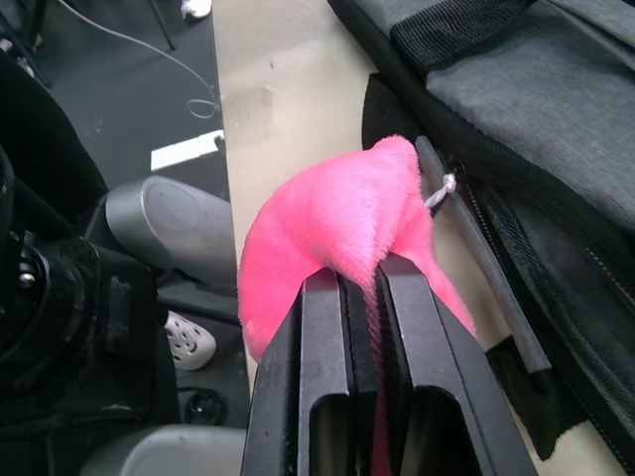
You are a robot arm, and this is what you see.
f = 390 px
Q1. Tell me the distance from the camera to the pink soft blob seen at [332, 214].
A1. I'd say 91 millimetres.

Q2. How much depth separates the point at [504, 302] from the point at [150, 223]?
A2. by 209 millimetres

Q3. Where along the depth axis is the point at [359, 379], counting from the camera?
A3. Around 61 millimetres.

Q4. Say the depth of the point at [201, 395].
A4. Approximately 805 millimetres.

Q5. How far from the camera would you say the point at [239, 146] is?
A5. I'd estimate 236 millimetres.

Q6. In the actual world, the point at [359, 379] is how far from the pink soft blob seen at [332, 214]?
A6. ~41 millimetres

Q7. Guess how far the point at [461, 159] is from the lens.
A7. The depth is 158 millimetres.

